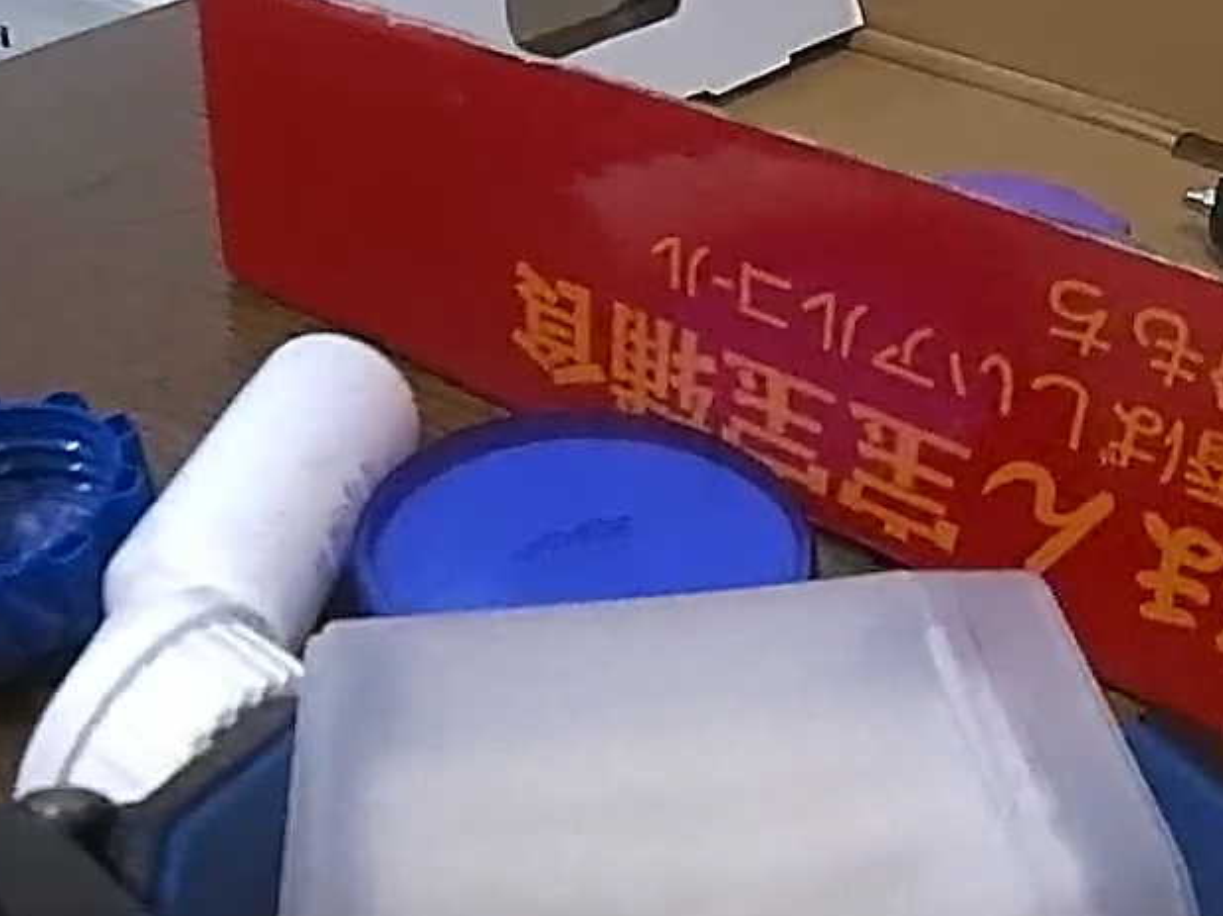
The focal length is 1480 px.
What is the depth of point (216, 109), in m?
0.28
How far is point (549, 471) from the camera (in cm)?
22.7
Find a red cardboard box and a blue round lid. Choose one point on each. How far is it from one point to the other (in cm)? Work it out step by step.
Red cardboard box: pixel (612, 125), depth ≈ 21.7 cm
Blue round lid: pixel (525, 509), depth ≈ 21.8 cm
Gap in the image plane ≈ 5.9 cm
Depth gap = 21.8 - 21.7 = 0.1 cm
Straight-line distance = √(gap in the image plane² + depth gap²) = √(5.9² + 0.1²) = 5.9 cm
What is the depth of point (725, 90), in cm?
39.6
